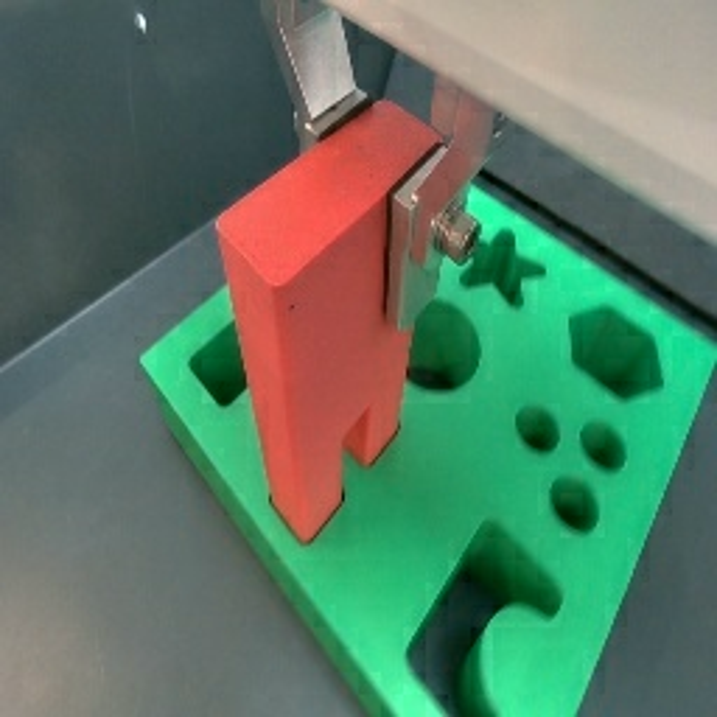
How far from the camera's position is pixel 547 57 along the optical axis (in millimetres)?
68

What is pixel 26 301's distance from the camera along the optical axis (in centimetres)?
29.7

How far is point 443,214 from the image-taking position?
113mm

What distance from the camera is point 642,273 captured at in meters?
0.343

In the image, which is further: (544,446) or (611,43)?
(544,446)

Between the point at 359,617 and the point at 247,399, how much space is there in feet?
0.321

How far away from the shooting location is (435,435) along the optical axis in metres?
0.217

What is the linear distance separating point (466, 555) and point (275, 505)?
8.8cm

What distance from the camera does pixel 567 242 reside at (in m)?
0.369

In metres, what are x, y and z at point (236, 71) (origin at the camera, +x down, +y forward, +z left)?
(-0.175, 0.353, 0.093)

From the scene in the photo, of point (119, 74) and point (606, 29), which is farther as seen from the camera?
point (119, 74)

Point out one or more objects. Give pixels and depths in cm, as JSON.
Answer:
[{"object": "peg", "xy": [303, 340], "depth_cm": 11.6}]

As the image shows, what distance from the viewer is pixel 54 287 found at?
307 millimetres

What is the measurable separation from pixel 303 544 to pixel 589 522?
5.24 inches

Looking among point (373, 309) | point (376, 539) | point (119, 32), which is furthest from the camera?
point (119, 32)

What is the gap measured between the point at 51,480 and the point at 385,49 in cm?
40.6

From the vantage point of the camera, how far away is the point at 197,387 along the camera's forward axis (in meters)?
0.228

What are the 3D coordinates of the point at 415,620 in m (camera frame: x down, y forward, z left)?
(0.079, 0.175, -0.026)
